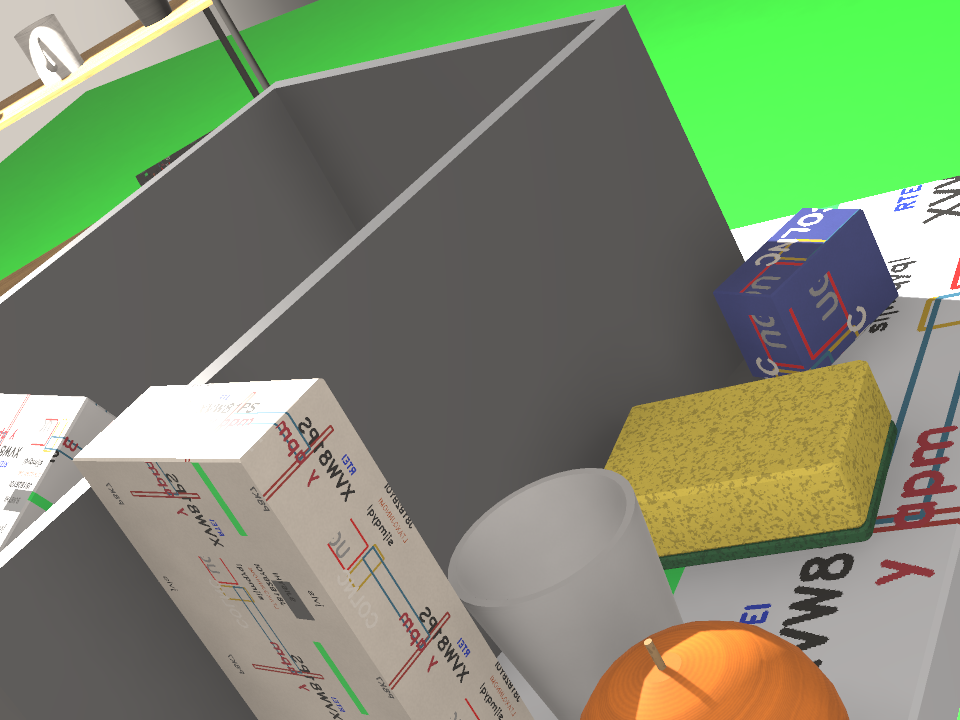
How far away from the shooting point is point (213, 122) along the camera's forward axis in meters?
5.151

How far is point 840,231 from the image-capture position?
2.292 ft

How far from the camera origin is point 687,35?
11.944ft

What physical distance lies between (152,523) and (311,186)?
16.02 inches

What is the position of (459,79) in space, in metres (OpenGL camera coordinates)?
(-0.010, 0.135, -0.771)

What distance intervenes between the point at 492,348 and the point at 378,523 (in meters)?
0.167

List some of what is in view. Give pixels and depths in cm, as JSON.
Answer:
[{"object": "cup", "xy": [578, 608], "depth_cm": 50.3}]

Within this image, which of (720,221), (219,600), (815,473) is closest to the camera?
(219,600)

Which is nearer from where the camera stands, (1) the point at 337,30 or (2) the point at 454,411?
(2) the point at 454,411

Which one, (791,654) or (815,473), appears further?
(815,473)

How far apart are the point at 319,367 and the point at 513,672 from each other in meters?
0.146

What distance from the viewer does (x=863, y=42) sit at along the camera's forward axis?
310.5 centimetres

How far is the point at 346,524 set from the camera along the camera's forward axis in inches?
18.71

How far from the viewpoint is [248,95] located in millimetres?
5238

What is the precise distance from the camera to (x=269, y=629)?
508 mm

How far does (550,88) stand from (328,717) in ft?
0.906

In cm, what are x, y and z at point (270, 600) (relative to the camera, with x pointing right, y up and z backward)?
(-6.4, -7.4, -49.4)

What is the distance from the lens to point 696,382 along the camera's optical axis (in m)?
0.721
